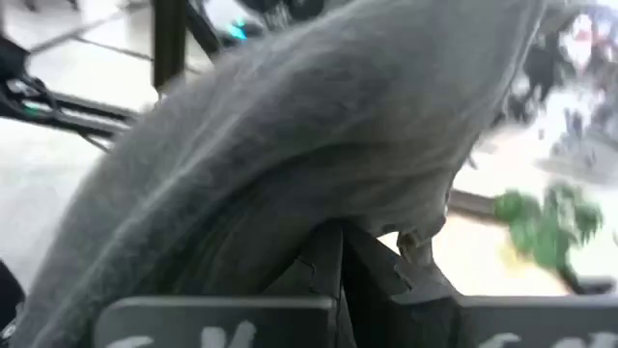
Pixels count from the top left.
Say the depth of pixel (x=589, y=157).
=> 368.9 centimetres or so.
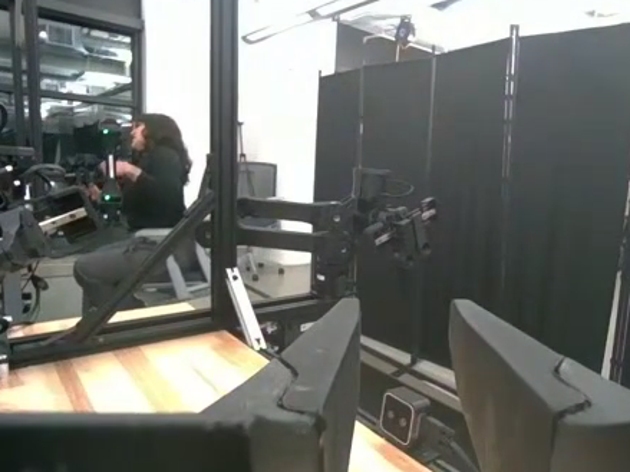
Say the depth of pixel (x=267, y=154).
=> 409.8 centimetres or so.
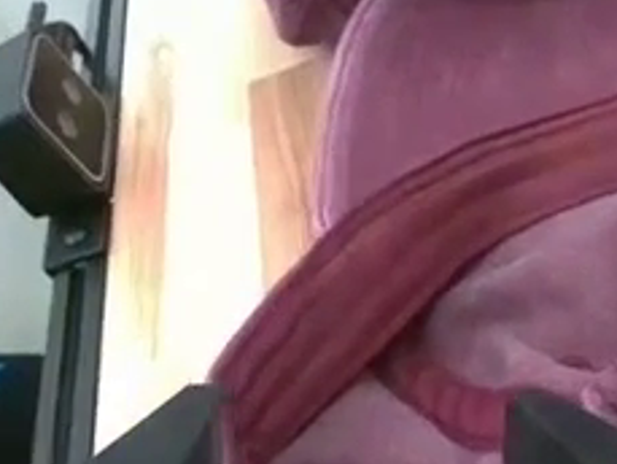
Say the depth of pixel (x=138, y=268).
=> 28.5 centimetres or so.
